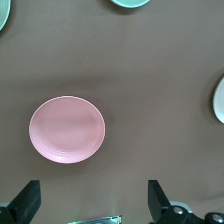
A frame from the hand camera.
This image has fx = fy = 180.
the pink plate at <67, 129> sideways distance from gripper ... 4 inches left
fingertip plane to the pink plate at <67, 129> ... 14 inches
